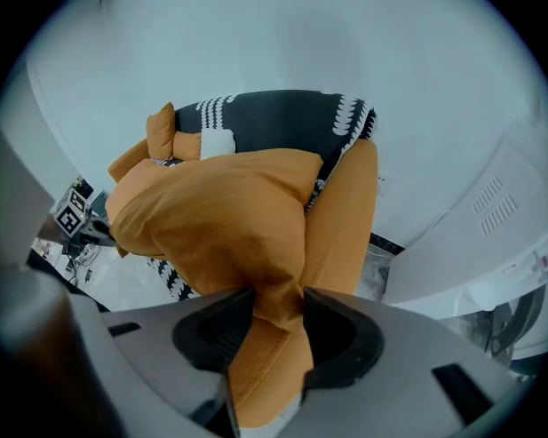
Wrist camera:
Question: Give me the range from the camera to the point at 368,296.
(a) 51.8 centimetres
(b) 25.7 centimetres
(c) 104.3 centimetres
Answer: (a) 51.8 centimetres

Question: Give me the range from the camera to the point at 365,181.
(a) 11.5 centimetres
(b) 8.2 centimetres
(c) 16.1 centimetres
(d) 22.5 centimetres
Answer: (d) 22.5 centimetres

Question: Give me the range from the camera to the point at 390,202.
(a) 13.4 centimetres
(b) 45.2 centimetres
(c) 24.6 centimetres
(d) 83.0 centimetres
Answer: (b) 45.2 centimetres

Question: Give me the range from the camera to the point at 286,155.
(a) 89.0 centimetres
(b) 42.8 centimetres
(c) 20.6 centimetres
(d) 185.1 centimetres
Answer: (c) 20.6 centimetres

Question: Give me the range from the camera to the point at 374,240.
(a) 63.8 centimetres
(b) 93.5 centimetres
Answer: (a) 63.8 centimetres

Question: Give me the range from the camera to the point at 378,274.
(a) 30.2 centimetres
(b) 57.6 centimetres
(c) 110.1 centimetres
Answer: (b) 57.6 centimetres

